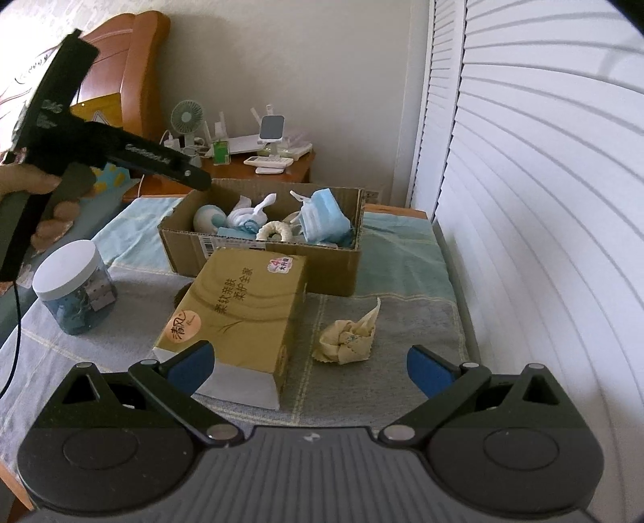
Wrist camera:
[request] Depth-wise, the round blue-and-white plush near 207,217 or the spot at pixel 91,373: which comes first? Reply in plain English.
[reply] Of the round blue-and-white plush near 207,217 and the spot at pixel 91,373, the lower depth value goes to the spot at pixel 91,373.
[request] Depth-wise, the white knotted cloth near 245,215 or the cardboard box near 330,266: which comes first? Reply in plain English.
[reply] Of the white knotted cloth near 245,215 and the cardboard box near 330,266, the lower depth value goes to the cardboard box.
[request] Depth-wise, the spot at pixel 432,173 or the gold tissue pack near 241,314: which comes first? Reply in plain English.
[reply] Of the spot at pixel 432,173 and the gold tissue pack near 241,314, the lower depth value goes to the gold tissue pack near 241,314.
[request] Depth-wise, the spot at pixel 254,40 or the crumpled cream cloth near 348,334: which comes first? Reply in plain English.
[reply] Of the spot at pixel 254,40 and the crumpled cream cloth near 348,334, the lower depth value goes to the crumpled cream cloth near 348,334.
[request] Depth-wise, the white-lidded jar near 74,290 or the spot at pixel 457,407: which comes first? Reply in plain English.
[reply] Of the white-lidded jar near 74,290 and the spot at pixel 457,407, the lower depth value goes to the spot at pixel 457,407.
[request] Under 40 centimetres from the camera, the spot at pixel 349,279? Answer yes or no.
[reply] yes
